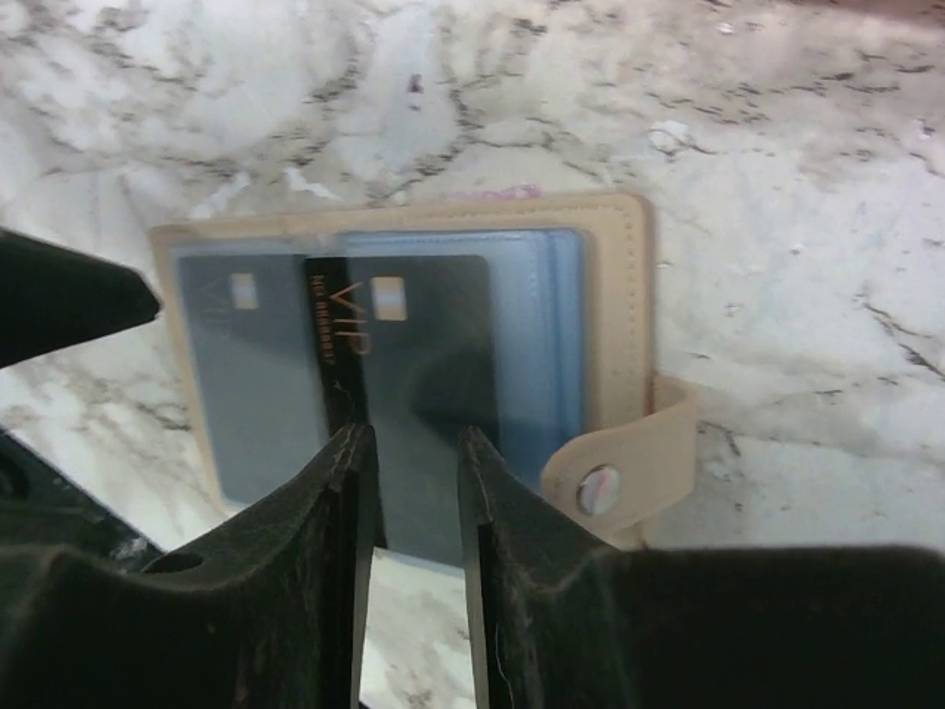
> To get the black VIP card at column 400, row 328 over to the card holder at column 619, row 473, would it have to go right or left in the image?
right
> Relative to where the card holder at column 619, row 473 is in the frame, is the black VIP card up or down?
up
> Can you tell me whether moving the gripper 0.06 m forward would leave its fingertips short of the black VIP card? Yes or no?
no
